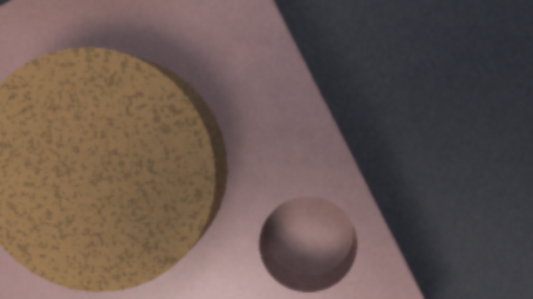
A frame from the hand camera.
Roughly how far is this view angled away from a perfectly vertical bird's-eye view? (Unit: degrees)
6
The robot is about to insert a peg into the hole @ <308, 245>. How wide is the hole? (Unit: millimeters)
24
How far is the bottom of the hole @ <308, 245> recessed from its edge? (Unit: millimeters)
16
